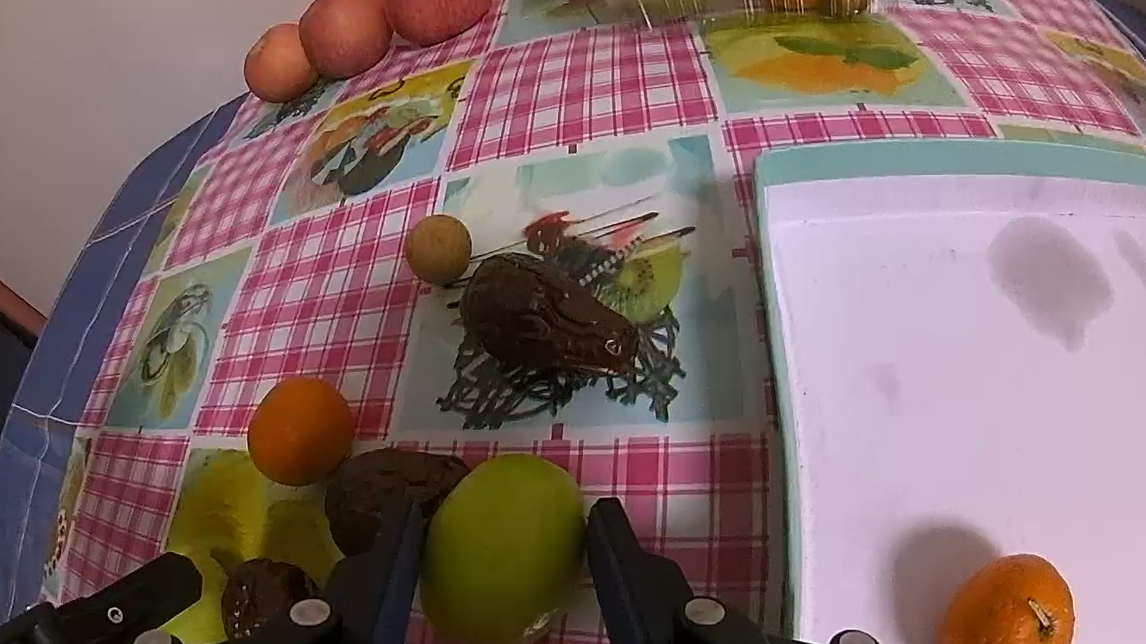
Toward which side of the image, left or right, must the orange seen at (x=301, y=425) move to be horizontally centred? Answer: right
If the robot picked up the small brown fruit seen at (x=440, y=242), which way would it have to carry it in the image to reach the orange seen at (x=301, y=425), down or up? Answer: down
